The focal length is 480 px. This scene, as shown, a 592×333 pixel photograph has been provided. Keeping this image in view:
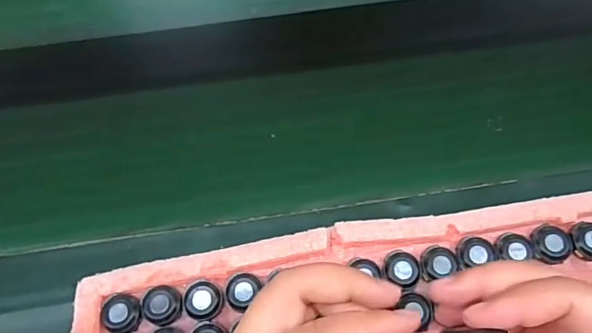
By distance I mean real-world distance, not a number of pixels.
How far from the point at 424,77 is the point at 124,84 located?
670 mm

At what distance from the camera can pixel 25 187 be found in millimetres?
499

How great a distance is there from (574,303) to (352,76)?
1.347 feet

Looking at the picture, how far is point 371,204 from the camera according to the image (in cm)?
42.4

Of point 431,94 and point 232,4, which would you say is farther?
point 232,4

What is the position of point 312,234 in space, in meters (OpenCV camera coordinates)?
(0.013, 0.054, 0.387)

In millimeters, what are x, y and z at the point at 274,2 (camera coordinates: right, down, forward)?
(-26, -205, 606)

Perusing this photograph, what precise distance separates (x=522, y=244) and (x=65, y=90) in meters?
0.880

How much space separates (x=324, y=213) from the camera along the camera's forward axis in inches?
16.48

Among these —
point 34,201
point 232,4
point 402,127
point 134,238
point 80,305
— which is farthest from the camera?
point 232,4

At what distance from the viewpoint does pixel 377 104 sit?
558mm

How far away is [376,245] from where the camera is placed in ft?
1.289

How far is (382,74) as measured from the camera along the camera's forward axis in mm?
556

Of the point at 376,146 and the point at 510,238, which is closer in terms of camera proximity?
the point at 510,238

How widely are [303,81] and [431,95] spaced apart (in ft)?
0.482

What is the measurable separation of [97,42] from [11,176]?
506 millimetres

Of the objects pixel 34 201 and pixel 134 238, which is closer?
pixel 134 238

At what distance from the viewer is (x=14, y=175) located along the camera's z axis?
502 millimetres

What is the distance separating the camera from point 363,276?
8.10 inches

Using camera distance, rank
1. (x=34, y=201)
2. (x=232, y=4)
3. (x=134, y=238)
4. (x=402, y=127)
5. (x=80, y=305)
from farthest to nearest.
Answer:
(x=232, y=4) > (x=402, y=127) > (x=34, y=201) > (x=134, y=238) > (x=80, y=305)

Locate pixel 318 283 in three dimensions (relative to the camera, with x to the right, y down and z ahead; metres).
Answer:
(0.010, 0.048, 0.201)

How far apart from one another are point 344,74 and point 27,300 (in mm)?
383

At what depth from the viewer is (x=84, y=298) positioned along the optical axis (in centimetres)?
38.0
